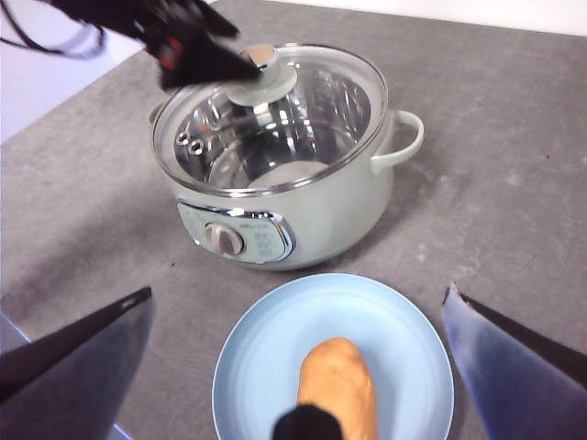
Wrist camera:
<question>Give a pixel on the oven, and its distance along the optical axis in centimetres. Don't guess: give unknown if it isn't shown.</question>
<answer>unknown</answer>
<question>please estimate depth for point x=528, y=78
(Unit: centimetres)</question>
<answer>58.5 centimetres.</answer>
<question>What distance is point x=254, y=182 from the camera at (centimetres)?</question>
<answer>52.5 centimetres.</answer>
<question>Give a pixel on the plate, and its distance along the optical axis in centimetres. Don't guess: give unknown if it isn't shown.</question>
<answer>x=276, y=368, 38.1 centimetres</answer>
